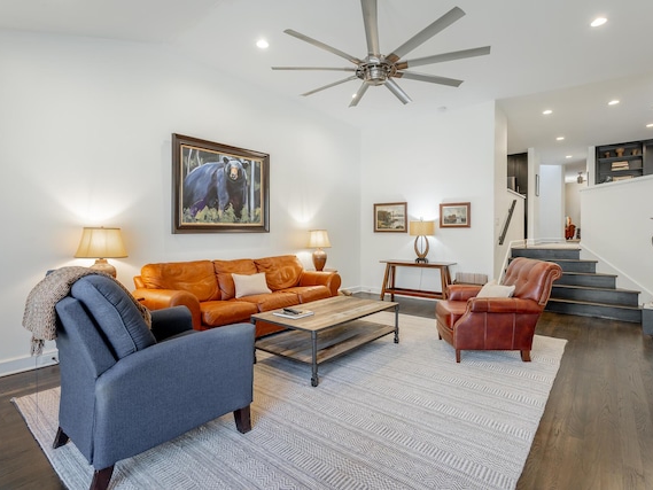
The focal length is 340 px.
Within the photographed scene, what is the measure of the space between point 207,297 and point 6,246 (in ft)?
5.87

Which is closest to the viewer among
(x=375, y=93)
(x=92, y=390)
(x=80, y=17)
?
(x=92, y=390)

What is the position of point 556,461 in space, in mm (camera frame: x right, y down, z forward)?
(1196, 1128, 1756)

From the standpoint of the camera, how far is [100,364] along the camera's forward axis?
157 cm

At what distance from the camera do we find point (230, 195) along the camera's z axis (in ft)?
15.2

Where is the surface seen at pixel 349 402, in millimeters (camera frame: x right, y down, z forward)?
(165, 1106, 2409)

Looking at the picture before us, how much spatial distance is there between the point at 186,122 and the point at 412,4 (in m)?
2.81

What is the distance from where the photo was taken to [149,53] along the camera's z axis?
3.86 m

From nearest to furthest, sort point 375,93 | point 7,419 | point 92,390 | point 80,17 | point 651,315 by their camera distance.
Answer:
point 92,390, point 7,419, point 80,17, point 651,315, point 375,93

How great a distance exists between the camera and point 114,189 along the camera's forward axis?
3.62 metres

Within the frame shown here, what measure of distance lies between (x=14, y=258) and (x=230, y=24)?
2.94 metres

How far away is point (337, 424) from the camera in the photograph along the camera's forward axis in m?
2.13

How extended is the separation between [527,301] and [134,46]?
4.72 meters

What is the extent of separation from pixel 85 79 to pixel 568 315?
6594 millimetres

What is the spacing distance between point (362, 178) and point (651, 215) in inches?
183

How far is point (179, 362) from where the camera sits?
5.71 ft

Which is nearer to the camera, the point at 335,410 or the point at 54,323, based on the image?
the point at 54,323

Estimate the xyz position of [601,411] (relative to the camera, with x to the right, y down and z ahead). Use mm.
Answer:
(1839, 1109, 2243)

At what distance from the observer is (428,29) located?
2.50m

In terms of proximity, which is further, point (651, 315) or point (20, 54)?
point (651, 315)

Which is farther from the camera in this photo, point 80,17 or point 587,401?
point 80,17

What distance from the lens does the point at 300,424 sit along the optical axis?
2.14m

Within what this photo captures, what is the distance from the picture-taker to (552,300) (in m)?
5.06
